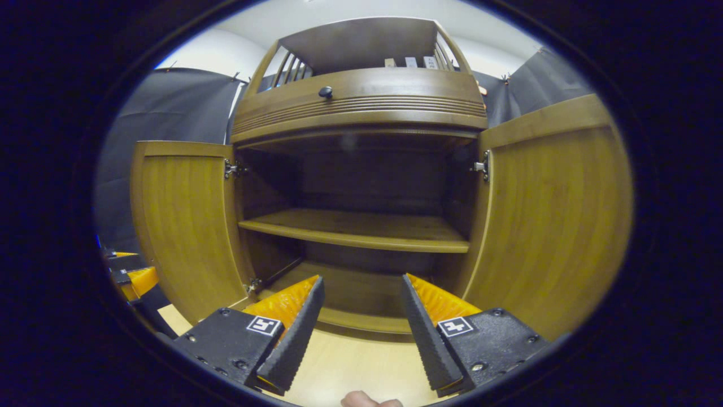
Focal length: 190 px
Which object, point 491,95 or point 261,273, has more distance to the camera? -> point 491,95
Range to point 262,242 in centimetres? Just the number. -> 47.7
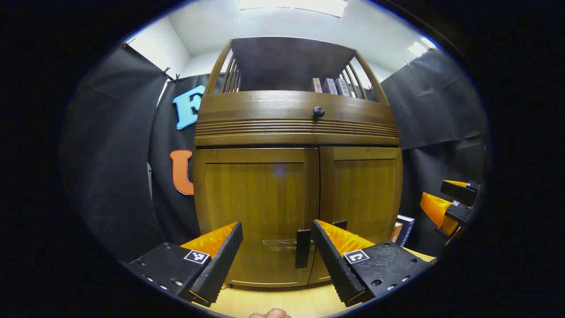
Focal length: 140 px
Which object, point 256,94 or point 174,168, has more distance to the camera? -> point 174,168
Range to point 265,97 in centimetres? Just the number. -> 27.7
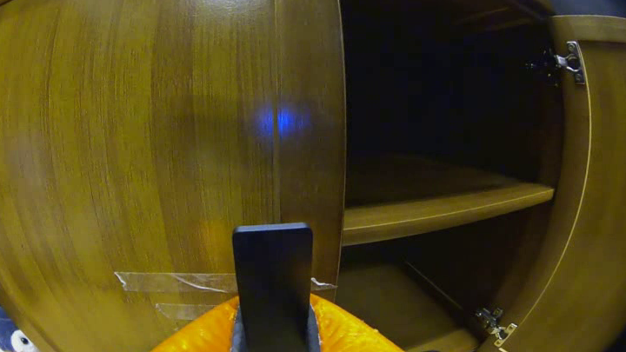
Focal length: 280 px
Which object, point 192,299 or point 58,162, has more distance to the camera? -> point 192,299
Range to point 206,71 in centimetres? Just the number. -> 10.4
